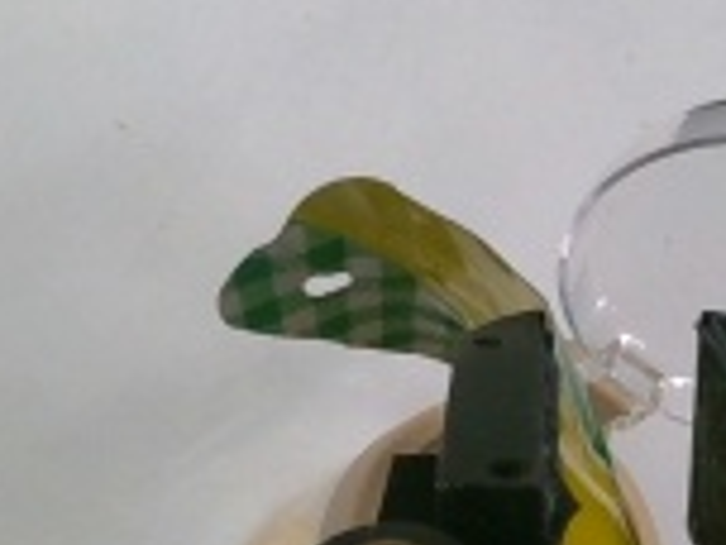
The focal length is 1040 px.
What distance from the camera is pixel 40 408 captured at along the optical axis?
286 mm

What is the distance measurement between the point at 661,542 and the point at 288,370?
0.14 metres

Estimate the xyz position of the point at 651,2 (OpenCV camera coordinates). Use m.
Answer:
(0.124, -0.115, 0.445)

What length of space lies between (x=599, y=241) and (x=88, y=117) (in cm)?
17.8

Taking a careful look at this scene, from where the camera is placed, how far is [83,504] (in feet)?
0.92

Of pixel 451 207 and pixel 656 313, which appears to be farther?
pixel 451 207

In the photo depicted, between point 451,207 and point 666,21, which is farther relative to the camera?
point 666,21

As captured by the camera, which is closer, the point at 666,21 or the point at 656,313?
the point at 656,313

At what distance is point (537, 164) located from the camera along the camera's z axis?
15.15 inches

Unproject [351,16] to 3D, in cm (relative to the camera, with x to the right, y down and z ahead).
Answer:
(-0.2, -8.8, 37.9)

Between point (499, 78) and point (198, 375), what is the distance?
0.545ft

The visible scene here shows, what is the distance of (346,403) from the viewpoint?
1.043ft

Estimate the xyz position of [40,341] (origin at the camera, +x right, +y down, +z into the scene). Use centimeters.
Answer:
(-8.5, 1.9, 29.3)

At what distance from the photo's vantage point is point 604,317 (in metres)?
0.22

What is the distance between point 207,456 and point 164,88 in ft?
0.38

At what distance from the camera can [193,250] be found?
1.051 feet

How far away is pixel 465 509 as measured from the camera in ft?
0.26

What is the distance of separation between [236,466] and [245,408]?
17 millimetres

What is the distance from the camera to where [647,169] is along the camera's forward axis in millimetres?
188

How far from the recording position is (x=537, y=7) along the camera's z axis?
0.42 m

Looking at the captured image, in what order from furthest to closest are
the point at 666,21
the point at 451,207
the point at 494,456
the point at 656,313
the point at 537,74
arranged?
the point at 666,21 → the point at 537,74 → the point at 451,207 → the point at 656,313 → the point at 494,456

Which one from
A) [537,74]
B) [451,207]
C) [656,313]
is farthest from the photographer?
[537,74]

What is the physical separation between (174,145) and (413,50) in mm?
100
